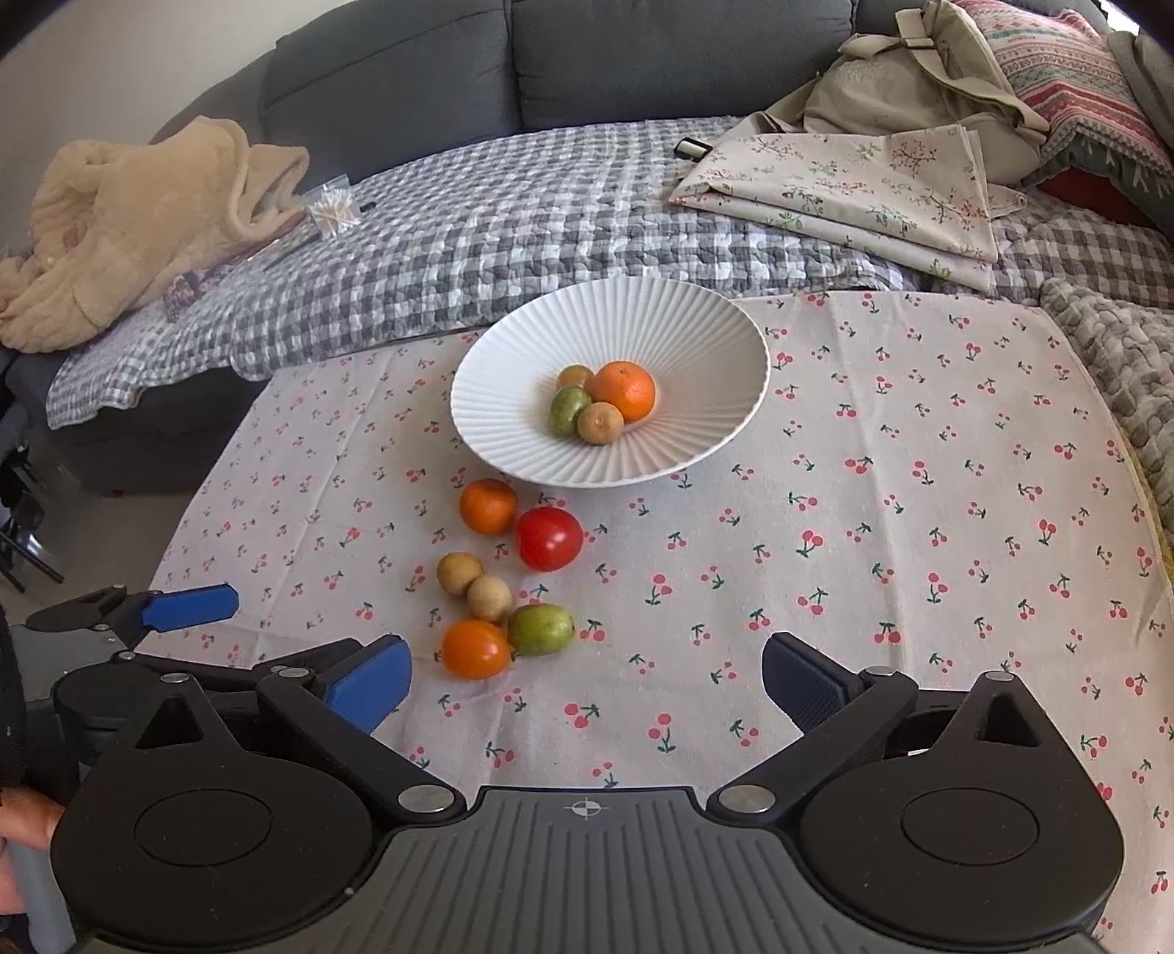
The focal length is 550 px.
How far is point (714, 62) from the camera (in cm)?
61.3
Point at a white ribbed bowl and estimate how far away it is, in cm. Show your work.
Pixel: (706, 359)
Edges: (452, 413), (768, 352)
Apparent size = √((768 − 452)² + (413 − 352)²) = 322 px
Actual size ≈ 21.3 cm
Depth = focal length × actual size / apparent size = 550 × 21.3 / 322 = 36.4 cm
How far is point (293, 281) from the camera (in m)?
0.562
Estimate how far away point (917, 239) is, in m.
0.371
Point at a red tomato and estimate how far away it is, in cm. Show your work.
Pixel: (548, 531)
Edges: (517, 539), (582, 539)
Apparent size = 582 − 517 = 65 px
Actual size ≈ 3.7 cm
Depth = focal length × actual size / apparent size = 550 × 3.7 / 65 = 31.3 cm
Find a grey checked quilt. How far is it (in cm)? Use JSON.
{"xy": [467, 233], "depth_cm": 50.2}
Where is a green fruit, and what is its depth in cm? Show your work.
Pixel: (540, 627)
Edges: (508, 630), (574, 630)
Apparent size = 574 − 508 = 66 px
Actual size ≈ 3.4 cm
Depth = focal length × actual size / apparent size = 550 × 3.4 / 66 = 28.3 cm
